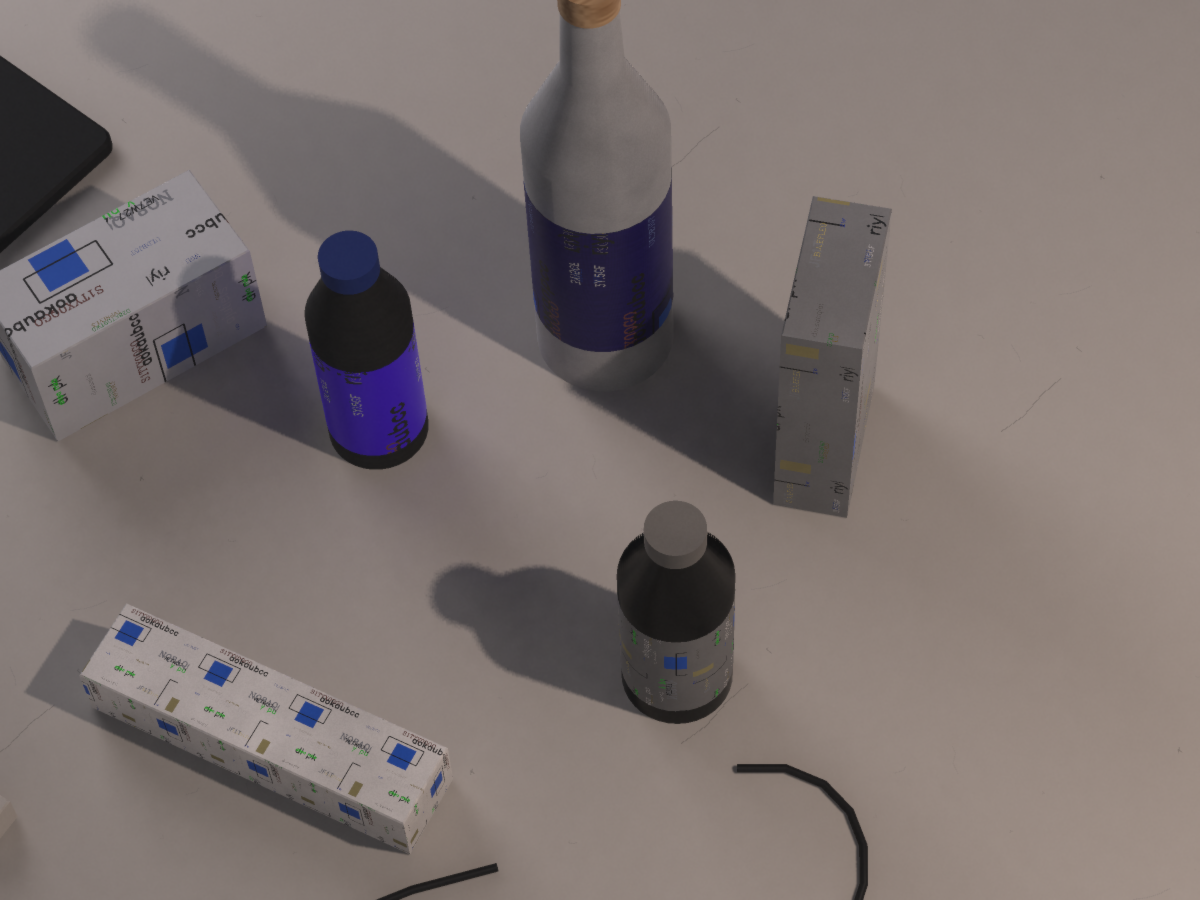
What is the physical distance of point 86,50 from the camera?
1.714 metres

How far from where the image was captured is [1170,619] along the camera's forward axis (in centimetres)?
149.9

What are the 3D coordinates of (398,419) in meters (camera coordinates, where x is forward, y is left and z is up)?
(1.523, 0.107, 0.016)

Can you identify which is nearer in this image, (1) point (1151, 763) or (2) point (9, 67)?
(1) point (1151, 763)

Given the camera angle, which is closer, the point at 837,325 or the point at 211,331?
the point at 837,325

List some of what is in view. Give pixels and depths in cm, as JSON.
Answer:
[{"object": "box", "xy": [830, 355], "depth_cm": 140.3}]

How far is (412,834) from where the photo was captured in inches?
56.39

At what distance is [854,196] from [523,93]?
0.675 feet

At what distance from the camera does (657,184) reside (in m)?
1.442

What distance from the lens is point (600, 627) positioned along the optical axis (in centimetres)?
150.6

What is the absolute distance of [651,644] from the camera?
1.405 meters

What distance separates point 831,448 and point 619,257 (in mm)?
146

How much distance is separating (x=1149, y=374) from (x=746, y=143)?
0.270 m

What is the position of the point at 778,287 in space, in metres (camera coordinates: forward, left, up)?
(1.613, -0.100, 0.091)

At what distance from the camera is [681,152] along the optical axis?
1663 mm

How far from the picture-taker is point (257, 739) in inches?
56.53

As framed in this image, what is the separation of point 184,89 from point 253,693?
1.386 ft

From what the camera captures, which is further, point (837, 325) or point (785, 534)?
point (785, 534)
